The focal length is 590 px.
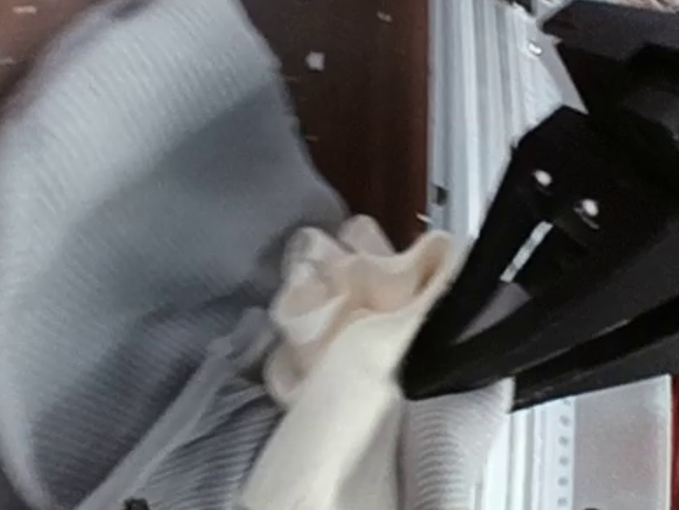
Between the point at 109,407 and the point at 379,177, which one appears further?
the point at 379,177

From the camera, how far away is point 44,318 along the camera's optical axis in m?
0.092

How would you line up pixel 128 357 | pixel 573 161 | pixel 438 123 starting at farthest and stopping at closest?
pixel 438 123 > pixel 573 161 > pixel 128 357

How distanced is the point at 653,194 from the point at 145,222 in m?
0.102

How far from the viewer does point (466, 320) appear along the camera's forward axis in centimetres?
13.0

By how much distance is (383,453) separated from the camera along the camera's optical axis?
11.8 cm

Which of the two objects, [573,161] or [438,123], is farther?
[438,123]

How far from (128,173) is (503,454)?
0.637ft

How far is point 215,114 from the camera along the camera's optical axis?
4.66 inches

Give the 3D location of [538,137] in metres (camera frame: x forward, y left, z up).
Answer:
(0.141, -0.050, 0.030)

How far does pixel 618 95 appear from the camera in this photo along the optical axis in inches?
4.55

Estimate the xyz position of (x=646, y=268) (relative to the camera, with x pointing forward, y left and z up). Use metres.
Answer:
(0.109, -0.063, -0.003)

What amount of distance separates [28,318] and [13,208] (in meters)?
0.019

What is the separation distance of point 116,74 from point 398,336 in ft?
0.253

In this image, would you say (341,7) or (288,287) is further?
(341,7)

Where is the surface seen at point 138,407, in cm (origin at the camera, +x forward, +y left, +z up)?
(10.6, 3.9, -2.9)

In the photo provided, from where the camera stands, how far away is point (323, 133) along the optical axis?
0.550 ft

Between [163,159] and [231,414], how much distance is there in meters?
0.053

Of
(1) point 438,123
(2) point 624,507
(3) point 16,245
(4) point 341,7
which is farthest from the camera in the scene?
(2) point 624,507

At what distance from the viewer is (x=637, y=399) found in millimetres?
459

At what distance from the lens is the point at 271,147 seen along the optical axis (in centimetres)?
13.7

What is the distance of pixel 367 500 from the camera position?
11.3cm

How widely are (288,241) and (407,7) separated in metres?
0.134
